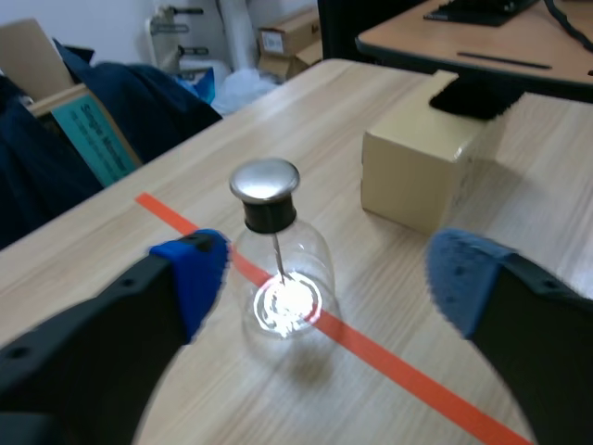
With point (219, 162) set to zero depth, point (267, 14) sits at 184.2cm.
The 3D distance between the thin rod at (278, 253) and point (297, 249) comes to 1.7cm.
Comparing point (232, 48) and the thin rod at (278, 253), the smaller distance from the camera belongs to the thin rod at (278, 253).
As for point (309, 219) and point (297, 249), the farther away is point (309, 219).
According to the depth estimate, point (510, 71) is 63.6cm from the camera.
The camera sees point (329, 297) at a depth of 33.2cm.
